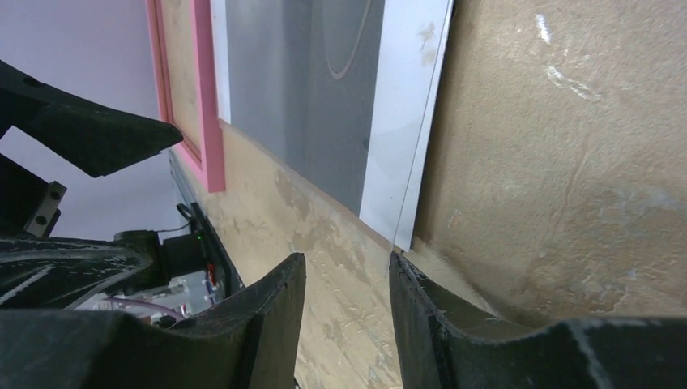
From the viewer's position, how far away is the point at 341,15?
6.89 inches

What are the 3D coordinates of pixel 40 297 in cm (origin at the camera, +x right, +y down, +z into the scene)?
(-14.3, 4.5, 16.1)

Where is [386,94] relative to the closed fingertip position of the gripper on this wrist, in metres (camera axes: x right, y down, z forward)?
(0.018, -0.073, 0.009)

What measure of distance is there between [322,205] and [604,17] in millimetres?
173

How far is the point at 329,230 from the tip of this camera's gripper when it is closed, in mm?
84

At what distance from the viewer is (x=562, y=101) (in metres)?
0.103

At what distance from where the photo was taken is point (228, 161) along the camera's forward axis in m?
0.400

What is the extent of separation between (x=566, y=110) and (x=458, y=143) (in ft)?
0.132

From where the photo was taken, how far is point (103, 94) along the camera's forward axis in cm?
62.4

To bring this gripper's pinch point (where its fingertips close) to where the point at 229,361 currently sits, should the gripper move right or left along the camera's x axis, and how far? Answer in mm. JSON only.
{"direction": "left", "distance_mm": 16}

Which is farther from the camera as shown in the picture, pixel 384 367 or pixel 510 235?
pixel 384 367

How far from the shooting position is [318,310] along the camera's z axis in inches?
10.46

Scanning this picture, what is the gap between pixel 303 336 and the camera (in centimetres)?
30.2

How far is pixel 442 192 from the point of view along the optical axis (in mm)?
146

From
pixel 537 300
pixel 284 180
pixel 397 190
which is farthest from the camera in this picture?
pixel 284 180

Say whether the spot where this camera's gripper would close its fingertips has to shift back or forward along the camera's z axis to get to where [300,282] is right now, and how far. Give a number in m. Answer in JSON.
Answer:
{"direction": "back", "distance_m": 0.022}

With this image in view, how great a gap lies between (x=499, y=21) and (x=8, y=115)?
253mm

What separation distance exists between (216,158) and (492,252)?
0.359m

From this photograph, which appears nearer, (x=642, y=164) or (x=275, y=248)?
(x=642, y=164)

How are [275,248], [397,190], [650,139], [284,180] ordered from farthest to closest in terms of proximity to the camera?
[275,248] → [284,180] → [397,190] → [650,139]

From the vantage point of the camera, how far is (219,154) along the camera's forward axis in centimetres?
41.2

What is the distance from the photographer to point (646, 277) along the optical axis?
93mm

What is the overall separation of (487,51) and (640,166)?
5.9cm

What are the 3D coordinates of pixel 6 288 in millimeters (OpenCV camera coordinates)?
(-149, 38, 151)

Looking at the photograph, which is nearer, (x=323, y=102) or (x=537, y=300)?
(x=537, y=300)

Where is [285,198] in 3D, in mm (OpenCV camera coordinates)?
(-52, -1, 282)
